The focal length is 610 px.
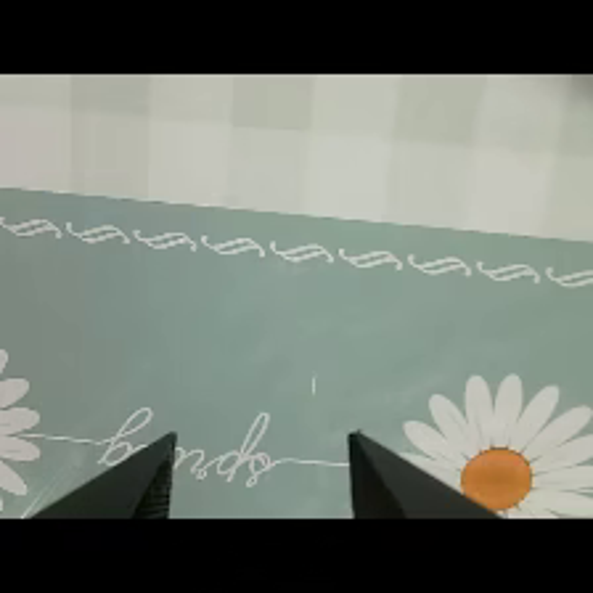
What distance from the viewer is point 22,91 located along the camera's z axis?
30.9cm

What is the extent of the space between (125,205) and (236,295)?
77 mm

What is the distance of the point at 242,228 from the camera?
0.33 metres

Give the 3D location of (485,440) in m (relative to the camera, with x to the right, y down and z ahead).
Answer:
(0.132, 0.064, 0.351)

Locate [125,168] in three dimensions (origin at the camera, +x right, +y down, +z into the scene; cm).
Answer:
(-6.9, -8.5, 32.0)

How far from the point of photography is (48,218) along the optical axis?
1.074 feet

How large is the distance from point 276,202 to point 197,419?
133 millimetres

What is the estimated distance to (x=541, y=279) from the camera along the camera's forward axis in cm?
32.6

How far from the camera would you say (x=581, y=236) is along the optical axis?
1.049ft

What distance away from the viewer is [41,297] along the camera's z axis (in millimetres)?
338

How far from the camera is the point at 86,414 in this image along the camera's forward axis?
0.36 metres

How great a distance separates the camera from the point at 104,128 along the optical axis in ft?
1.03

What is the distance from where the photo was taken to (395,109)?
30.6 centimetres

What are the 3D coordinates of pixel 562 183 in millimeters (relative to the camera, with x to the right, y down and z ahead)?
(157, -75, 313)

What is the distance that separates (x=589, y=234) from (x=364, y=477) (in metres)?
0.22

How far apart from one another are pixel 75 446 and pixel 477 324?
24.3 cm

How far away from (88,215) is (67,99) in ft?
0.19

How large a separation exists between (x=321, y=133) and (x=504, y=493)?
0.764 feet
